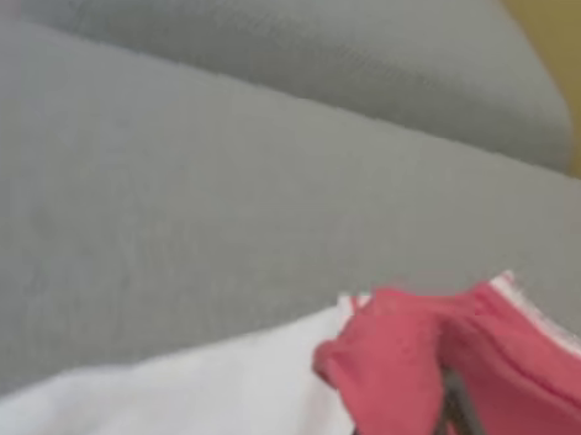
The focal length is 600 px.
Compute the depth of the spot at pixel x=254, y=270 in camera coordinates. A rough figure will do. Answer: The camera is 9 in from the spot at pixel x=254, y=270.
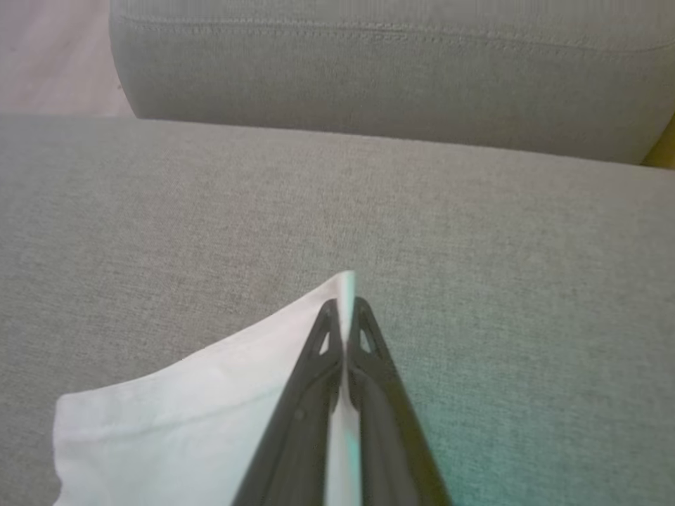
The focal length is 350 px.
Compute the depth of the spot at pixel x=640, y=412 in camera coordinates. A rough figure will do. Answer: The camera is 5 in from the spot at pixel x=640, y=412.
